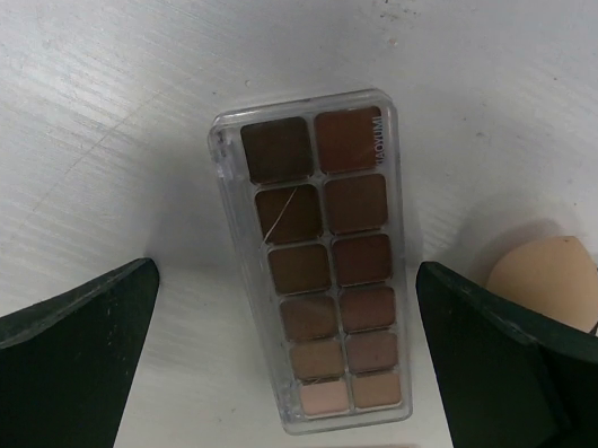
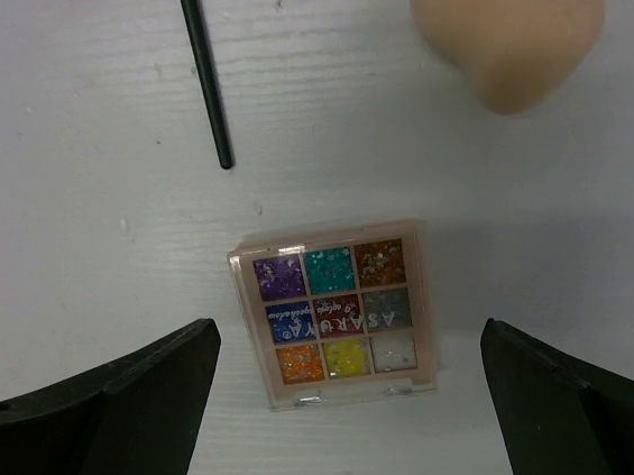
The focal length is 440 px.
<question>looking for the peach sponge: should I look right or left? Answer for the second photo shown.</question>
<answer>Right.</answer>
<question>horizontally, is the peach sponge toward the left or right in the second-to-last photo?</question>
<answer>Right.</answer>
